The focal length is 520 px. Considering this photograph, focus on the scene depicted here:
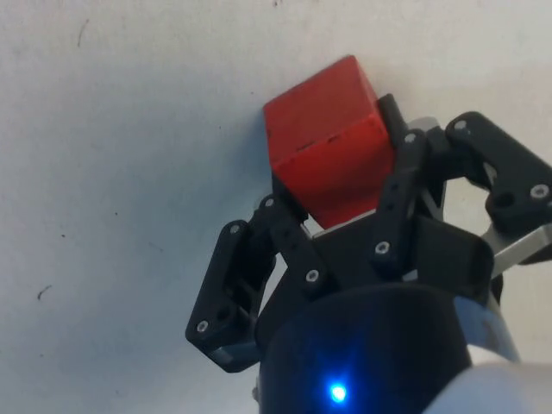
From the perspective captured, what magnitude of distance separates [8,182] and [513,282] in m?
0.334

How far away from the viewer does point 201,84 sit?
244 mm

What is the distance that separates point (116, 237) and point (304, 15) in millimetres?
162

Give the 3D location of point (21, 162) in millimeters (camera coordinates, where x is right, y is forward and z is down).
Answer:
(-126, 260, -26)

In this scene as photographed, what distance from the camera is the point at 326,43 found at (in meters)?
0.238

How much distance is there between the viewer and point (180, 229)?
1.000 feet

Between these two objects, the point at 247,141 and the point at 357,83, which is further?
the point at 247,141

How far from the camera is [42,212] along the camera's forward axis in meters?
0.284

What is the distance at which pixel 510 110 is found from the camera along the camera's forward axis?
0.909 feet

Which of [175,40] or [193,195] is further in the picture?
[193,195]

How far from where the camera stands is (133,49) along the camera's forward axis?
0.229 metres

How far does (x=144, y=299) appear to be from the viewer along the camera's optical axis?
0.343 m

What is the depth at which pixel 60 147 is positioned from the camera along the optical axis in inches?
10.12

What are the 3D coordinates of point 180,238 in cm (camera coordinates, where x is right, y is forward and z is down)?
(-5.7, 31.0, 1.3)

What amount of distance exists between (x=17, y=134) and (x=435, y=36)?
200mm

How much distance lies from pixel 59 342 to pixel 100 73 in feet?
0.687

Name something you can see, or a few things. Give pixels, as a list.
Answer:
- red cube [326, 138]

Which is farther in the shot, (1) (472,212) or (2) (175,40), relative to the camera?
(1) (472,212)
